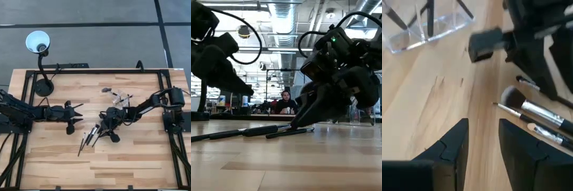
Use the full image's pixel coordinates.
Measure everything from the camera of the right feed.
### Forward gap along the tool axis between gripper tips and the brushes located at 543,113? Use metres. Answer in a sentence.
Along where the gripper points, the separation between its tips and the brushes located at 543,113 is 0.081 metres.

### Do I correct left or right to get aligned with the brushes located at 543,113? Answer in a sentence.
To bring the tool in line with the brushes located at 543,113, nudge it right.

